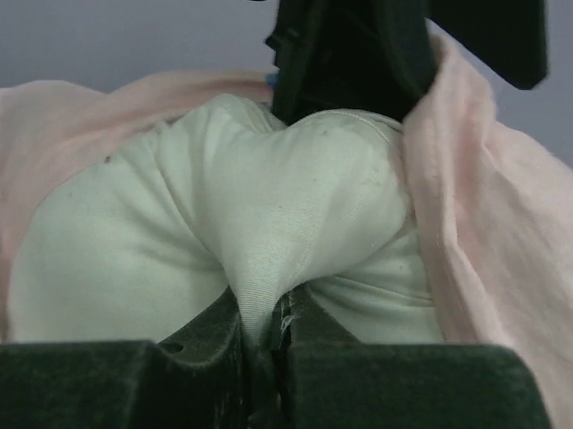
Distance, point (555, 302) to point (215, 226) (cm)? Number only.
10.8
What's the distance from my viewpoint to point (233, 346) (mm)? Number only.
73
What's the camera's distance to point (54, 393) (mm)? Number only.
31
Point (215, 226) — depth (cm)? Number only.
12.1
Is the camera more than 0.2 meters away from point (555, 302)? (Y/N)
N
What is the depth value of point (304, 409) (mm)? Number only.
32
